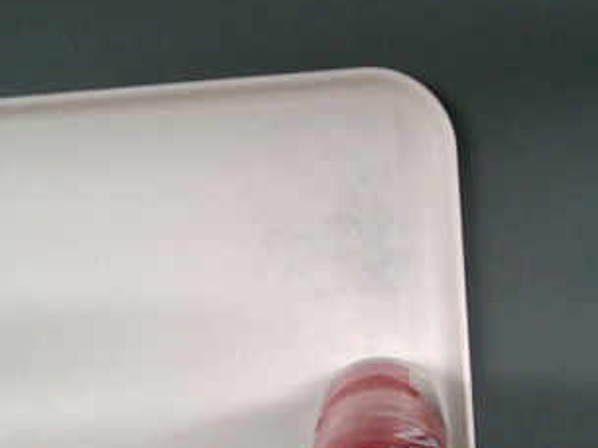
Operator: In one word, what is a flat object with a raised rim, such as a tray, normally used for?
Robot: Carrying
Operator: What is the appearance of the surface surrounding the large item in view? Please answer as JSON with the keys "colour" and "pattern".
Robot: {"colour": "dark grey", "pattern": "plain"}
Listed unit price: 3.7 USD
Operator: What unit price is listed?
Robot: The listed unit price is 3.7 USD.
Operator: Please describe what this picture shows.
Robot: The picture shows the rounded corner of a pale, flat, tray-like object on a dark grey surface, with a rounded, shiny red and clear object at the bottom edge of the view.
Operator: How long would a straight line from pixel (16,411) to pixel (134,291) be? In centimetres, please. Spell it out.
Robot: eight centimetres
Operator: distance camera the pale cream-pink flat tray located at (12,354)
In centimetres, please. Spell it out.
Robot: thirty-four centimetres
